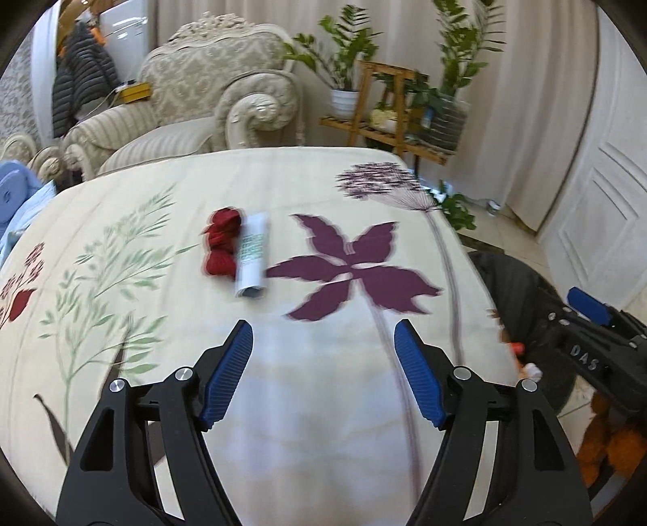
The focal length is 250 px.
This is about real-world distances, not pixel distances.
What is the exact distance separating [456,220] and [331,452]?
3.186ft

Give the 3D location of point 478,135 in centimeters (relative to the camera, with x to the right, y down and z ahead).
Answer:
(91.5, -74.9, 114.0)

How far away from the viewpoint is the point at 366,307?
0.171 m

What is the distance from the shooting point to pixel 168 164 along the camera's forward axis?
13.30 inches

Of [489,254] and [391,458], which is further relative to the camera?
[489,254]

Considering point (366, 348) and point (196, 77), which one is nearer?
point (366, 348)

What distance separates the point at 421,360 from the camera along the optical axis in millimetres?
84

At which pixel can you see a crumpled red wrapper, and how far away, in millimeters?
[220,245], 185 millimeters

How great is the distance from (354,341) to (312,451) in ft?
0.243

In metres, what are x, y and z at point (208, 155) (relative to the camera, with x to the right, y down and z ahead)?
(-0.189, -0.171, 0.349)

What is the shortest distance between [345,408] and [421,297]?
9.8cm

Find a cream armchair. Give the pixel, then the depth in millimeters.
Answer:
[194,109], 1165 millimeters

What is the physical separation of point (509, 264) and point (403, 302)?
0.281 metres

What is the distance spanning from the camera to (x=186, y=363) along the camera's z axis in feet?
0.440

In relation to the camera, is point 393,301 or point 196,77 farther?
point 196,77

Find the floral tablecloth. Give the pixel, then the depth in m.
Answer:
(315, 405), 0.125 m

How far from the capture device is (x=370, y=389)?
0.131 meters

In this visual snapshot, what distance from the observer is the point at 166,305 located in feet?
0.533

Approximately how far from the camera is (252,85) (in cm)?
69.1

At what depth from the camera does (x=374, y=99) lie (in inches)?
36.81
